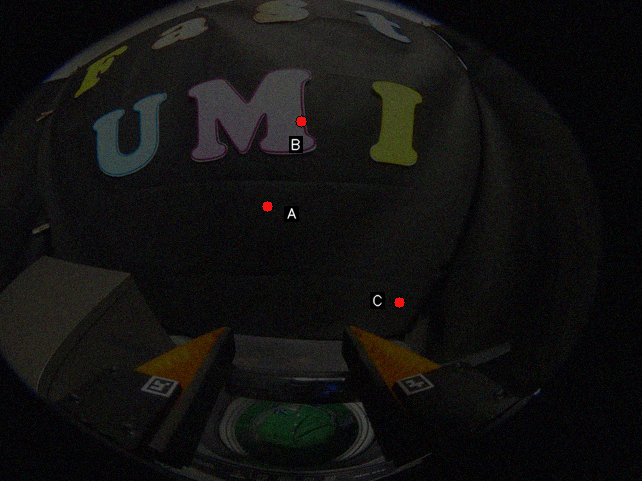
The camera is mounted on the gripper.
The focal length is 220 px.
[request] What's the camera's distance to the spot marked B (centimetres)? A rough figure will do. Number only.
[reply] 54
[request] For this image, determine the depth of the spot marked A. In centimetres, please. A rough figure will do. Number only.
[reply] 65
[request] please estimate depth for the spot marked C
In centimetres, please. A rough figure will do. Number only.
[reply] 95
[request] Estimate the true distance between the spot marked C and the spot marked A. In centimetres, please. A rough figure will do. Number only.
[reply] 77
